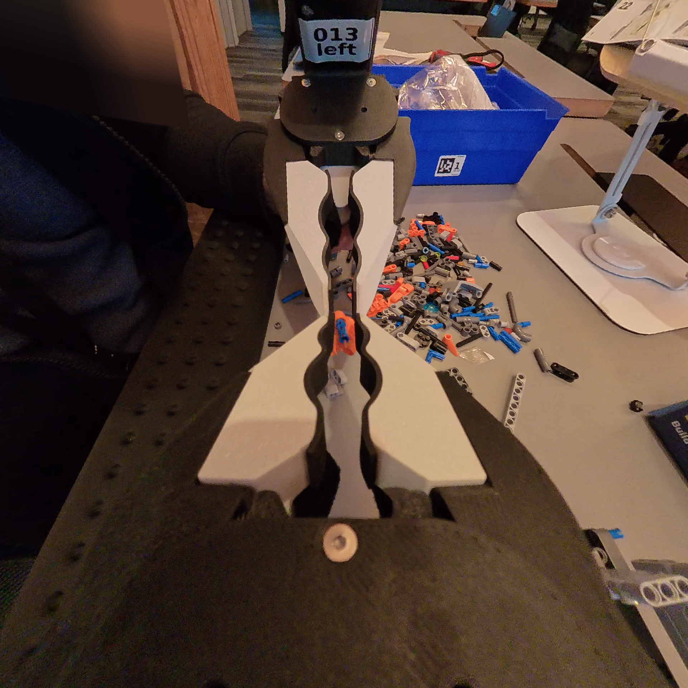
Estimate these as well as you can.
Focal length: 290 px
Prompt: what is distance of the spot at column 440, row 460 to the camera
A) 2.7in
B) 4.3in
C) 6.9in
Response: A

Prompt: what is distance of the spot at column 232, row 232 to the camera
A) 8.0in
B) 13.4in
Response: B

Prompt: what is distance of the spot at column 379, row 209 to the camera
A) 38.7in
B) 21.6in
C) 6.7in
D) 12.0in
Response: C

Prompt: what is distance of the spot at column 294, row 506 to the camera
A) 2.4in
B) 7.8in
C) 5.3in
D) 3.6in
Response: B

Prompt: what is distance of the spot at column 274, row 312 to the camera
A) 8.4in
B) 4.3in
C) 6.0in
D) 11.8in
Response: D

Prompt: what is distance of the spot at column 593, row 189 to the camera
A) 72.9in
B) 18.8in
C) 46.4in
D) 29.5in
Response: B

